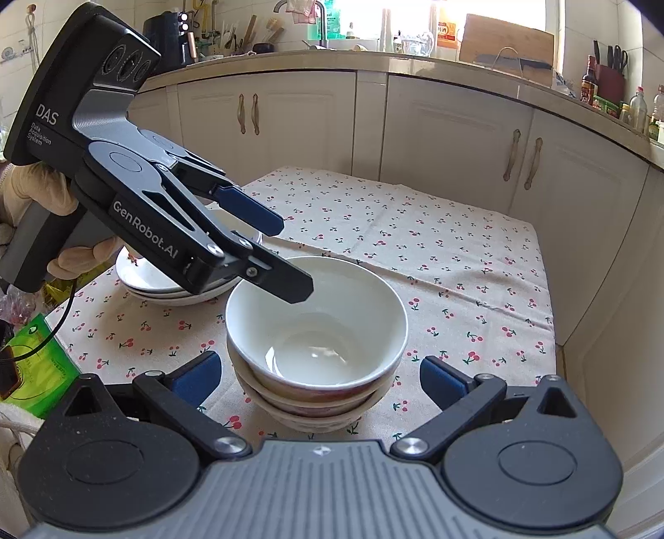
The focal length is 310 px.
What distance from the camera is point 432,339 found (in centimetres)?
27.9

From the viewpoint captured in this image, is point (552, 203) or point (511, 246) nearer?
point (511, 246)

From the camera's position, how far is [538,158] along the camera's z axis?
0.57 metres

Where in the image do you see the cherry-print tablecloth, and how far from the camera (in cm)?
(436, 248), 40.9 cm

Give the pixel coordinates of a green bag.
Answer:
[37,365]

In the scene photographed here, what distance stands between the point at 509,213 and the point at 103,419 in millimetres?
871

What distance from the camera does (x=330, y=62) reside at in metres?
0.65

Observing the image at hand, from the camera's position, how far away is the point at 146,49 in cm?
11.2

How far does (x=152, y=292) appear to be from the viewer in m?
0.27

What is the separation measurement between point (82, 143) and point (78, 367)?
249mm

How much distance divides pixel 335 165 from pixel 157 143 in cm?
76.8

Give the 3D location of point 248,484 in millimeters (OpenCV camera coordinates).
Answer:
(-12, 33, 43)

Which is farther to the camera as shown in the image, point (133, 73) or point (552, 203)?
point (552, 203)

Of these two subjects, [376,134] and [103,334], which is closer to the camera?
[103,334]

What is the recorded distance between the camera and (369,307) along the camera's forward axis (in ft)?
0.60

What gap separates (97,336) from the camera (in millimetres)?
270

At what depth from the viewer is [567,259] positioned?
66.3cm

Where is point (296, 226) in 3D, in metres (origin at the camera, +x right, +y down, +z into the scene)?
(-0.036, -0.086, 0.454)

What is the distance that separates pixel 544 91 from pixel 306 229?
2.021ft
